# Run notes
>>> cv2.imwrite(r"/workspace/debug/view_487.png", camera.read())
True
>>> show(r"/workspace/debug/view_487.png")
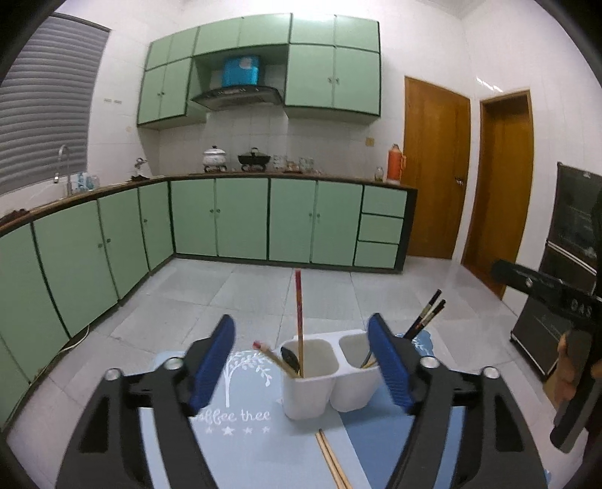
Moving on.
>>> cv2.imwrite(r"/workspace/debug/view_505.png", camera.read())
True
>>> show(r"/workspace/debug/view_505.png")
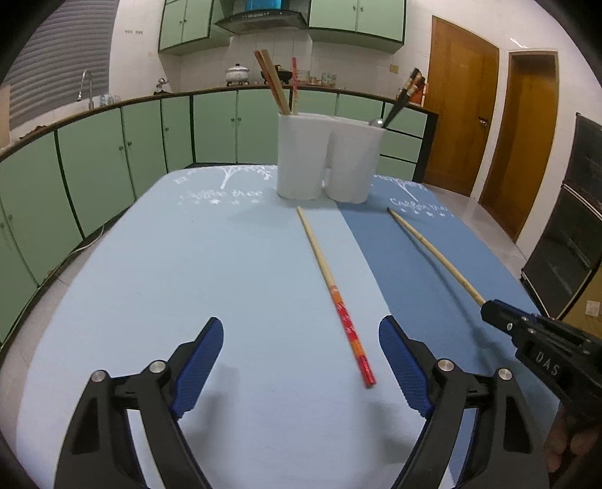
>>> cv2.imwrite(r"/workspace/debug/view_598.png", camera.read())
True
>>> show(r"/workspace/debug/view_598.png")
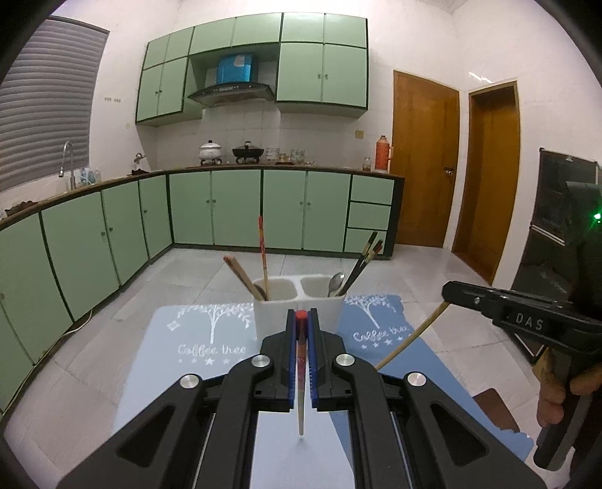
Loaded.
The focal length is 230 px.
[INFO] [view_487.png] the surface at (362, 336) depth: 1 ft.
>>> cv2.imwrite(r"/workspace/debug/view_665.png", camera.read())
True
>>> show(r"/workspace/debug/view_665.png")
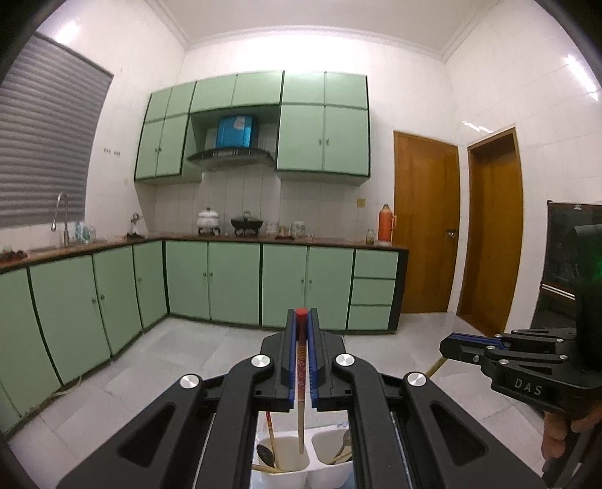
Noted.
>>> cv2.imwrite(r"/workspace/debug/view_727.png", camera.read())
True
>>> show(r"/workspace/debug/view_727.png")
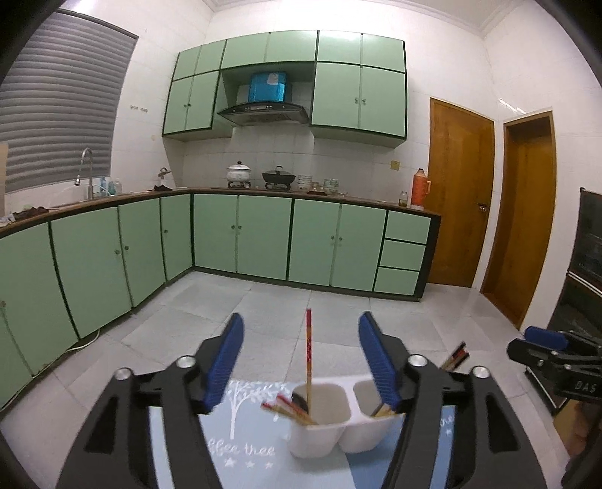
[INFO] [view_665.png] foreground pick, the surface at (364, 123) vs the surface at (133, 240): The surface at (133, 240).
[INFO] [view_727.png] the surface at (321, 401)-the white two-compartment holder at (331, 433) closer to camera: The white two-compartment holder at (331, 433).
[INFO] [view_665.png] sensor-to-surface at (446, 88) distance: 6 ft.
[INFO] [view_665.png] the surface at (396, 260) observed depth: 6 ft.
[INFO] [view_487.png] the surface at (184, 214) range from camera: 6 ft.
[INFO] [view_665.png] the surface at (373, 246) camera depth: 6 ft.
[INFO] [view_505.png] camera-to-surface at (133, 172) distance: 4 ft.
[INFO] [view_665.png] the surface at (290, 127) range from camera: 6 ft.
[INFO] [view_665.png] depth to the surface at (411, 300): 8 ft.
